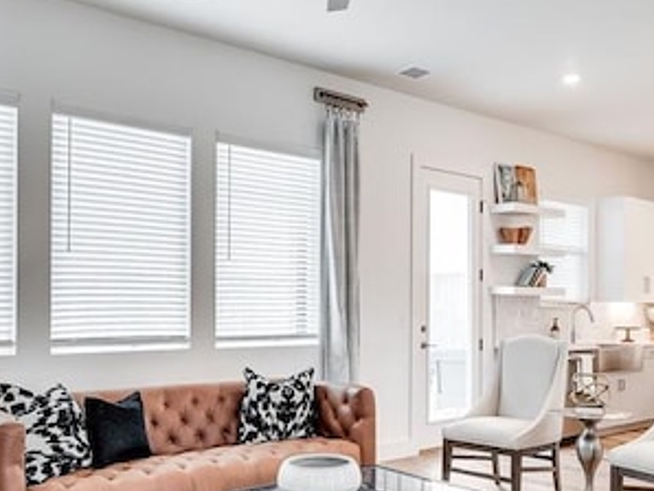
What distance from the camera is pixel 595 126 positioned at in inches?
276

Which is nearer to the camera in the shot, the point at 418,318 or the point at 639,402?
the point at 418,318

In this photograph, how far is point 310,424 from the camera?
14.8ft

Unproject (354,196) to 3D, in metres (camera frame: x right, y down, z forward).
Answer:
(0.22, -0.36, 5.55)

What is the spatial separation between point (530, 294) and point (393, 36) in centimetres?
293

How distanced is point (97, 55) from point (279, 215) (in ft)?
5.01

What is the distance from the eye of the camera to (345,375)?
5305mm

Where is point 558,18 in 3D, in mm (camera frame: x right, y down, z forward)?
(1425, -1381, 4461)

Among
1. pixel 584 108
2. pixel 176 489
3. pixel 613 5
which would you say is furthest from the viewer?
pixel 584 108

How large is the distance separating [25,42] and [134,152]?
812mm

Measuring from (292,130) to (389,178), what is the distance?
94 centimetres

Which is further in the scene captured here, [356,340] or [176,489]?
[356,340]

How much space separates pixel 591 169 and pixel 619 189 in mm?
600

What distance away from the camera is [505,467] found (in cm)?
531

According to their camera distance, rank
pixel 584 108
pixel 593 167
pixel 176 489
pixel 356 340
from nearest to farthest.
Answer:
pixel 176 489, pixel 356 340, pixel 584 108, pixel 593 167

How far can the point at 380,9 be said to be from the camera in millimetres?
4430

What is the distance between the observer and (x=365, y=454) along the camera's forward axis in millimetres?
4307

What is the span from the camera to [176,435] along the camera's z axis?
14.0 ft

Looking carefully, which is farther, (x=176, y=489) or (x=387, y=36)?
(x=387, y=36)

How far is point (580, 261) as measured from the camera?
763 centimetres

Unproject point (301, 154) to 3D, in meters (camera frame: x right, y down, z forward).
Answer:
(-0.16, -0.65, 5.43)

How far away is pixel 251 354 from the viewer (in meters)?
5.09

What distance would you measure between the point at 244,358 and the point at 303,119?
178 centimetres
